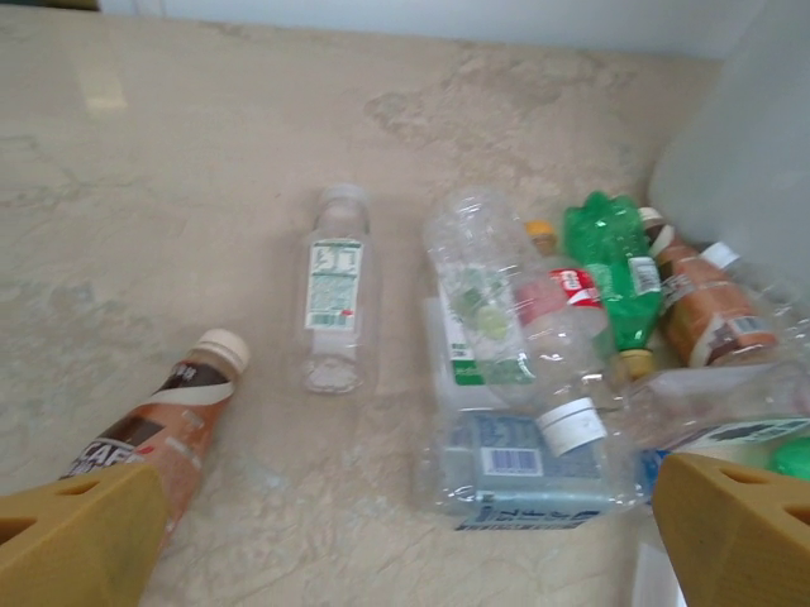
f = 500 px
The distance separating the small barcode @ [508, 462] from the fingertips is 7.3 inches.
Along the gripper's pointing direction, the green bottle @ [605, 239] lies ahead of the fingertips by 12.2 inches.
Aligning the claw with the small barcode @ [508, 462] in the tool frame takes 2.2 inches right and 4.7 inches down.
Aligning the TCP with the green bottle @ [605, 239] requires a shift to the right.
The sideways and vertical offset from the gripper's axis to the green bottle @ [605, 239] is 6.4 inches right and 2.3 inches down.
